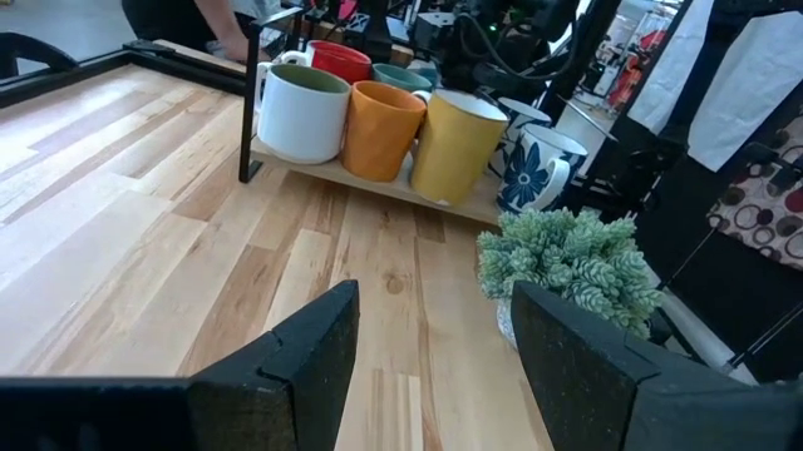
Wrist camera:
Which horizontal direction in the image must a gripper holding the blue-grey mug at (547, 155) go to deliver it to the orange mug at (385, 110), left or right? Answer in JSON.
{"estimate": "left"}
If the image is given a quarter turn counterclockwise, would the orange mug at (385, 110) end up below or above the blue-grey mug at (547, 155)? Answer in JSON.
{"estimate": "below"}
